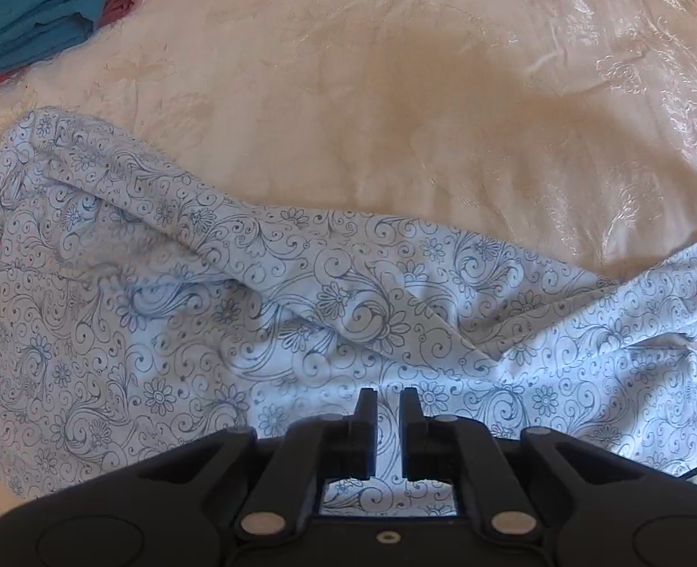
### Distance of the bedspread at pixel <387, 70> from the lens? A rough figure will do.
Roughly 28 cm.

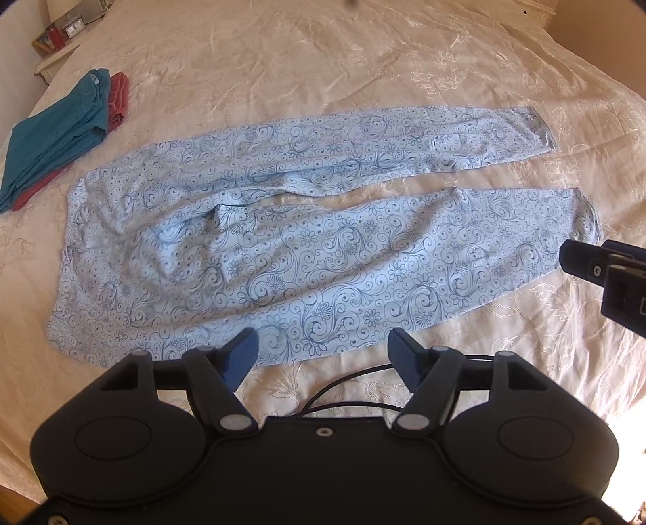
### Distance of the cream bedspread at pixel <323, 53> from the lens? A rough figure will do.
Roughly 45 cm.

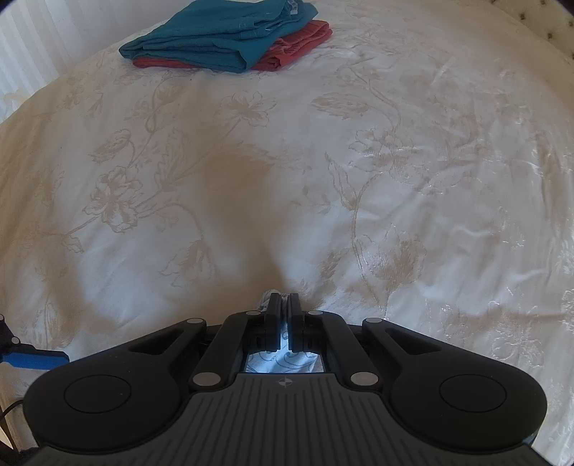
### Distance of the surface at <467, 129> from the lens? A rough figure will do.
Roughly 24 cm.

